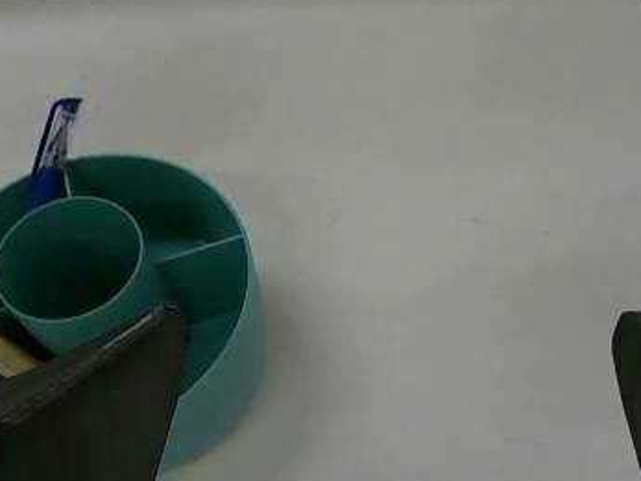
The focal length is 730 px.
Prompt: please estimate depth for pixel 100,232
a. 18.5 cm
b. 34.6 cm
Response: b.

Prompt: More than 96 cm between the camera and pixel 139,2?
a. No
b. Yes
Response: a.

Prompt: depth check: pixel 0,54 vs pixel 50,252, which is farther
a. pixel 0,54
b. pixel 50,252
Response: a.

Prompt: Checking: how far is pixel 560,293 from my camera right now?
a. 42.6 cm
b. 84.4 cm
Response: a.

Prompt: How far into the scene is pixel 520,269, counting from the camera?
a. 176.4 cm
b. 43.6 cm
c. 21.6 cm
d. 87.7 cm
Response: b.

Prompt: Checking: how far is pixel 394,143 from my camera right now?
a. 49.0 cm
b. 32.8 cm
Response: a.

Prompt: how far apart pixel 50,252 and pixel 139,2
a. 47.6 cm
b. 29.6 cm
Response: b.

